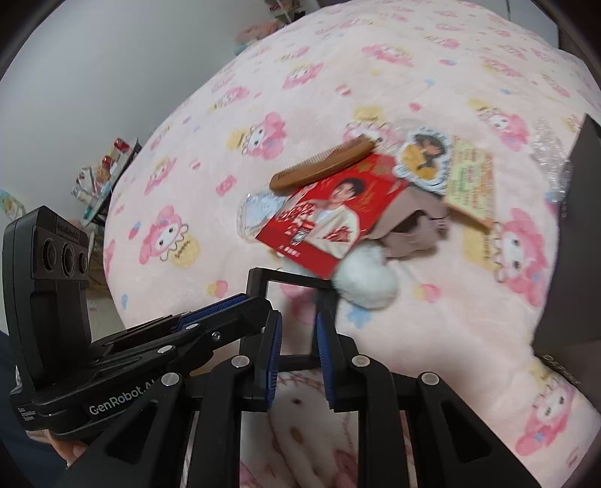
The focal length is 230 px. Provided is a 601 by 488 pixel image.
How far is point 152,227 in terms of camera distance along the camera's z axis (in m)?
0.284

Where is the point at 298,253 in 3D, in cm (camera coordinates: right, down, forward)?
(0.1, -0.3, 18.0)

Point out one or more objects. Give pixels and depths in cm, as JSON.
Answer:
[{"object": "red card", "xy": [331, 222], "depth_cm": 18.1}]

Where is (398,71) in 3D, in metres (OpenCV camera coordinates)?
(0.151, -0.279, 0.238)

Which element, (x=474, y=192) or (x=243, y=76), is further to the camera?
(x=243, y=76)

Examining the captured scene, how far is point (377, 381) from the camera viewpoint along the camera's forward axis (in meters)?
0.064

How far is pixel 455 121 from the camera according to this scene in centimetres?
19.7

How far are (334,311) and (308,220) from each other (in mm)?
77

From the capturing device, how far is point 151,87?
1.086 metres

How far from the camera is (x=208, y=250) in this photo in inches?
9.76

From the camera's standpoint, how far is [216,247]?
0.248 metres

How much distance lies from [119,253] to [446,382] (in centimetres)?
42.8

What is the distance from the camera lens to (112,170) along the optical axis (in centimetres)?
97.5

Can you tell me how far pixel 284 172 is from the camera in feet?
0.794

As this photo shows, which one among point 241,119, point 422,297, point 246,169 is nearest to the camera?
point 422,297

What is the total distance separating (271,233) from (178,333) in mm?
133

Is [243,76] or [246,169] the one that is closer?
[246,169]

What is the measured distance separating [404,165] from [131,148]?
58.13 inches
